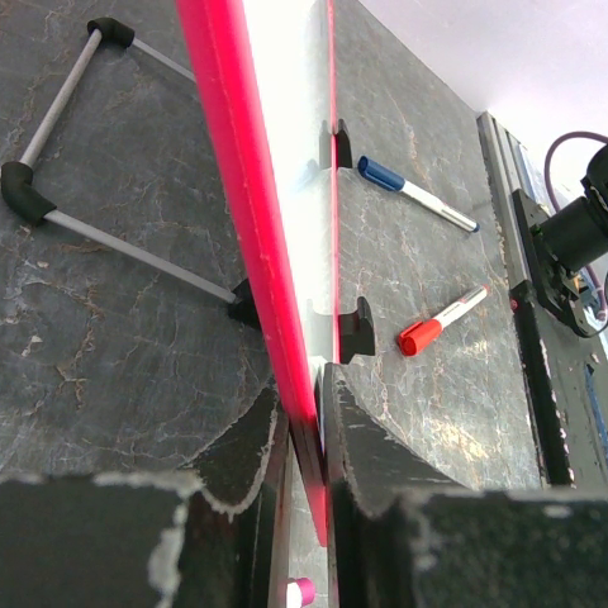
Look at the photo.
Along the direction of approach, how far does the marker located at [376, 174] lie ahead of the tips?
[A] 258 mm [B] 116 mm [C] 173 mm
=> [A] 258 mm
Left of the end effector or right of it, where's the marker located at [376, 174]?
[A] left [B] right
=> [B] right
